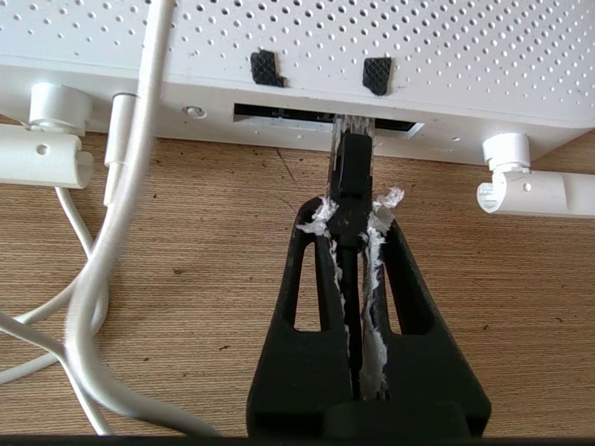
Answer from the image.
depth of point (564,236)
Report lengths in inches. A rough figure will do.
6 inches.

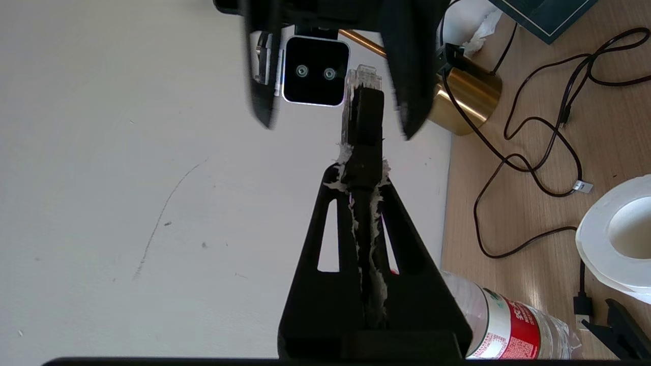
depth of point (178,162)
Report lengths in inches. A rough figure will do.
16 inches.

